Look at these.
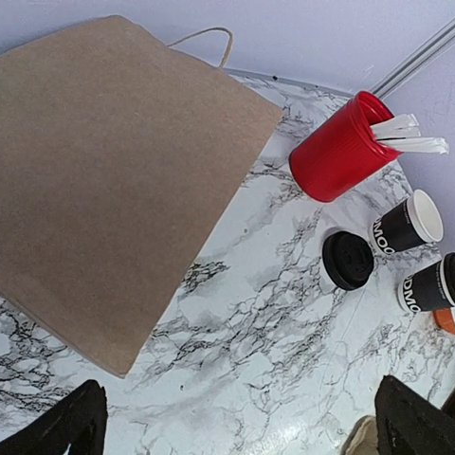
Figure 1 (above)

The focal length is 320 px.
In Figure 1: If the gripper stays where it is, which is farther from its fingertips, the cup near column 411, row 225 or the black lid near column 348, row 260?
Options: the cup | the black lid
the cup
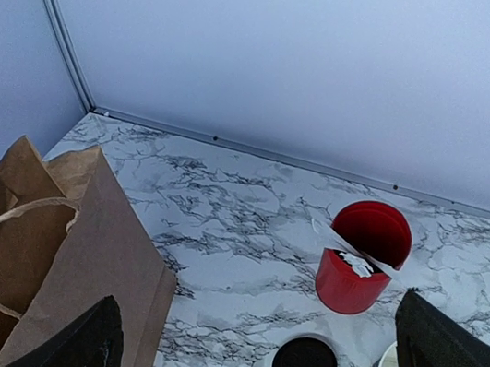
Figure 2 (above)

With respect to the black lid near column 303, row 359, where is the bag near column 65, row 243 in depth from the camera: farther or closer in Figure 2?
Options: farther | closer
closer
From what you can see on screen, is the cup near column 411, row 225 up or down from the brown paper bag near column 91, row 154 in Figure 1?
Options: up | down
down
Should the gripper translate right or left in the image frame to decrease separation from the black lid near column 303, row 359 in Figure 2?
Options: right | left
right
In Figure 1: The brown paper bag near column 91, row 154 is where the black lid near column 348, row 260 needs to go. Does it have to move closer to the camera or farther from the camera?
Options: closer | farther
closer
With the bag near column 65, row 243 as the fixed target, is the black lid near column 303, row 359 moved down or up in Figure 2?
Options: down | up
up
